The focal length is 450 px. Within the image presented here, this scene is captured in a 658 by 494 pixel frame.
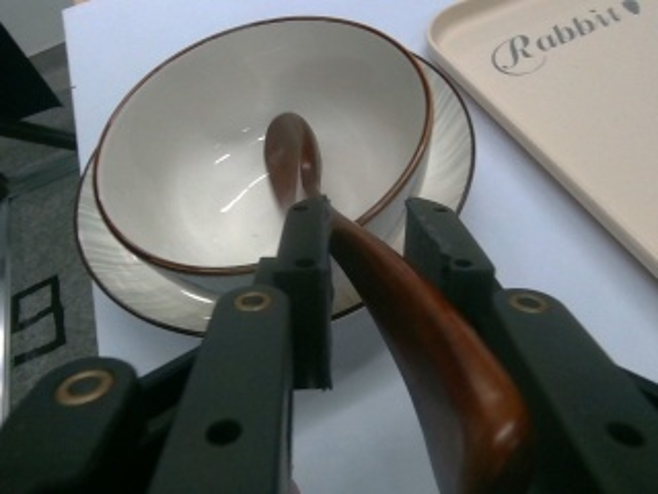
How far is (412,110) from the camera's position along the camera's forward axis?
155 mm

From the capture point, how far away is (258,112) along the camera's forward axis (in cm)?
19.7

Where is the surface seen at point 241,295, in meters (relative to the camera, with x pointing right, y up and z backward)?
(-0.015, -0.008, -0.077)

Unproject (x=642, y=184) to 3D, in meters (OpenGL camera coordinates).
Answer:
(0.139, 0.028, -0.194)

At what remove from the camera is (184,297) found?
17.8 centimetres

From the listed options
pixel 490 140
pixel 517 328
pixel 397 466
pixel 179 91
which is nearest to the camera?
pixel 517 328

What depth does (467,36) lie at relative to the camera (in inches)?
10.68

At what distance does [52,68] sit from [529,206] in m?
1.89

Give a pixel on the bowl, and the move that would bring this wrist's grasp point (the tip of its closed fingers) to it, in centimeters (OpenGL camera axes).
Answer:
[179,155], offset (-7.0, 3.4, -8.3)

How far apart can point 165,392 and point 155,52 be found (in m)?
0.32

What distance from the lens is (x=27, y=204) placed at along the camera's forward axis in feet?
4.13

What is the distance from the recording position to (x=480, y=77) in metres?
0.25

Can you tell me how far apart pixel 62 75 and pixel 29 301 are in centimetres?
92.7

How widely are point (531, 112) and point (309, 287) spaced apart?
198 millimetres

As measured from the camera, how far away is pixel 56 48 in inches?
62.43

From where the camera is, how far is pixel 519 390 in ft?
0.21

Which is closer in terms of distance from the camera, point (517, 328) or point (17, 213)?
point (517, 328)

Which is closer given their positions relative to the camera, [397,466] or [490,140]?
[397,466]
